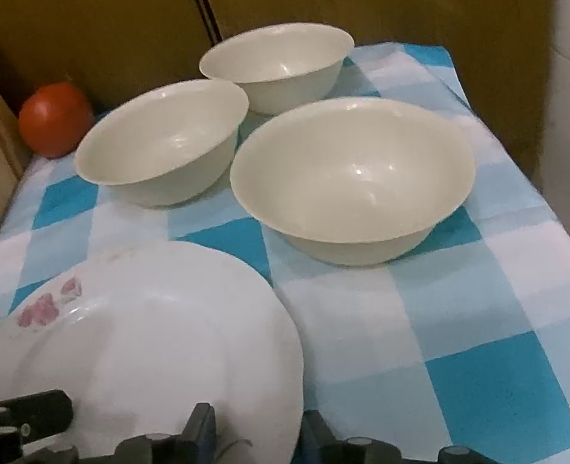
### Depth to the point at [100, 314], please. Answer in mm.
197 mm

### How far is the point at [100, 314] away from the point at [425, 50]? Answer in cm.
36.5 cm

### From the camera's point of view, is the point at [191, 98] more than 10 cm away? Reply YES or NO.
YES

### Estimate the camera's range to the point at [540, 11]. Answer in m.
0.391 m

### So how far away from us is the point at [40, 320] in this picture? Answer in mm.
201 mm

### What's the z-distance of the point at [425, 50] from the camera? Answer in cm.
39.4 cm

